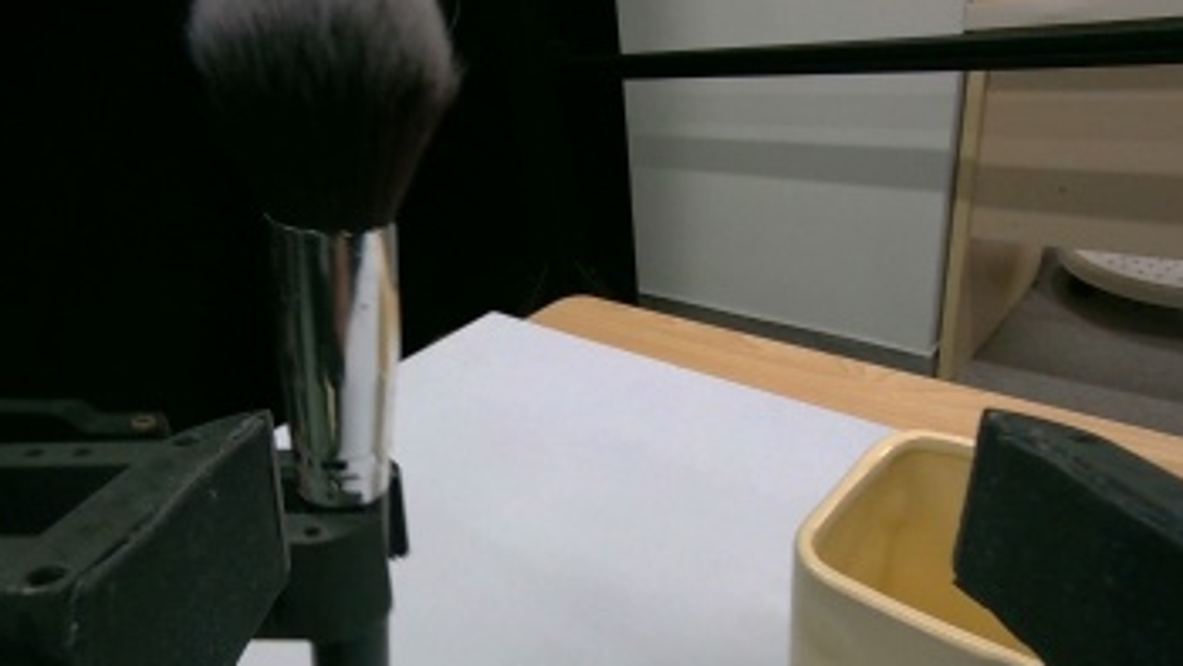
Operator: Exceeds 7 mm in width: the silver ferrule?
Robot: yes
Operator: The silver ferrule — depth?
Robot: around 110 mm
